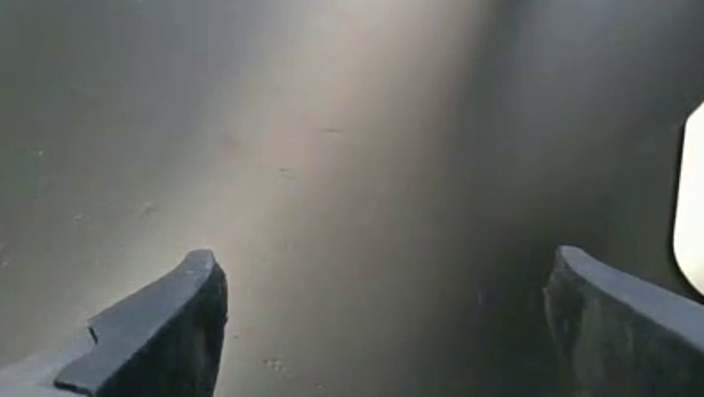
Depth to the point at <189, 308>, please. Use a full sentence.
The estimated depth of the point at <189, 308> from the camera is 3.2 in.
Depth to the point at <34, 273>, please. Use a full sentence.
The estimated depth of the point at <34, 273> from the camera is 8.9 in.
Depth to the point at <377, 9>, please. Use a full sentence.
The estimated depth of the point at <377, 9> from the camera is 12.9 in.
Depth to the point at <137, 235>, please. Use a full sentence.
The estimated depth of the point at <137, 235> from the camera is 9.5 in.
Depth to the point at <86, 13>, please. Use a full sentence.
The estimated depth of the point at <86, 13> from the camera is 11.3 in.
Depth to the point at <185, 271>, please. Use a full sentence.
The estimated depth of the point at <185, 271> from the camera is 3.7 in.
